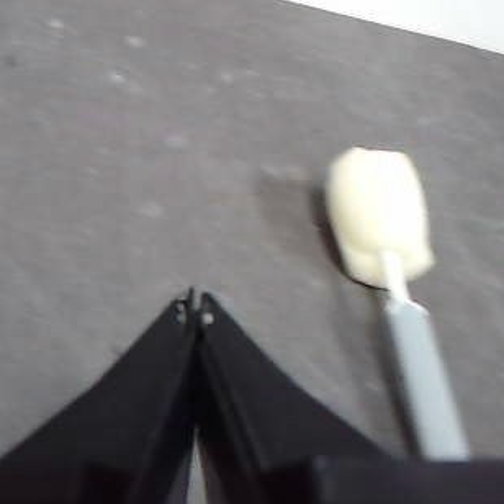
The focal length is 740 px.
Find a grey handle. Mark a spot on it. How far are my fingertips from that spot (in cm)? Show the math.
Where the fingertips would meet: pixel (193, 318), depth: about 13.3 cm
Grey handle: pixel (419, 362), depth: about 35.9 cm
Ahead = object depth - fingertip depth = 35.9 - 13.3 = 22.6 cm
Right of the fingertips: about 10.9 cm
Down from the fingertips: about 6.7 cm
Distance = sqrt(ahead^2 + right^2 + down^2) = sqrt(22.6^2 + 10.9^2 + 6.7^2) = 26.0 cm
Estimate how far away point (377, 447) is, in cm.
8.4
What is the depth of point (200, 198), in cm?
45.2
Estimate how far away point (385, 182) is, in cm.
44.0
